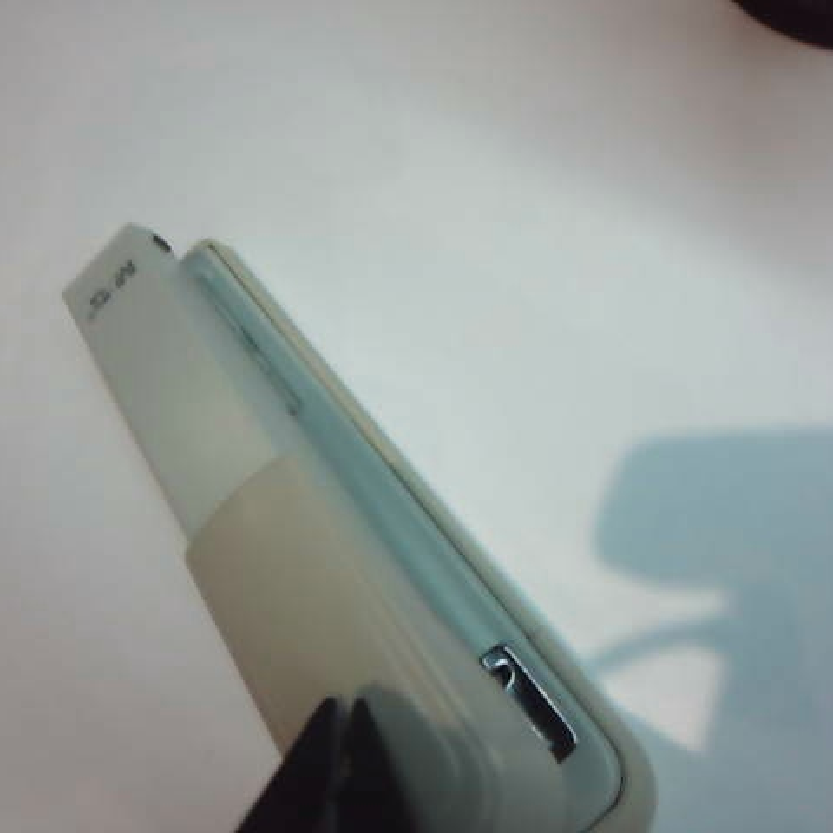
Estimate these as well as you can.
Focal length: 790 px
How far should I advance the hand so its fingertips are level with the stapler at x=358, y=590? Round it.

Something like 2 centimetres.

